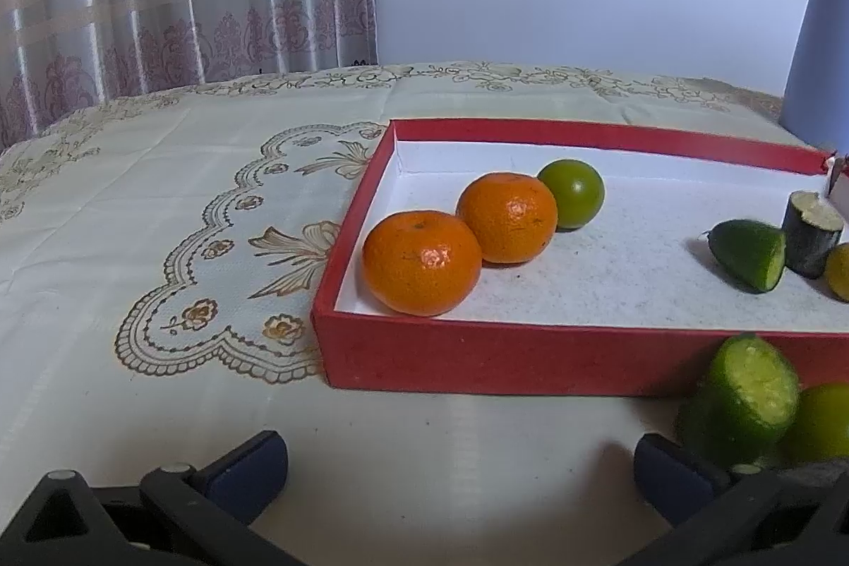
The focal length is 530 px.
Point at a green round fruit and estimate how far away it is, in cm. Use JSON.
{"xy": [576, 185], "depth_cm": 24.2}
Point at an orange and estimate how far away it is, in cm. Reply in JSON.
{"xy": [419, 255], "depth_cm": 18.8}
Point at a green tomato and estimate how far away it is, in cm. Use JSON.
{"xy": [838, 421], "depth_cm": 12.9}
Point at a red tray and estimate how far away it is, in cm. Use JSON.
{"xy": [576, 303], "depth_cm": 21.4}
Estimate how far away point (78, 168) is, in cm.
36.2
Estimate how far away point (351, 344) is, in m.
0.162
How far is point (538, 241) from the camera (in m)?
0.219
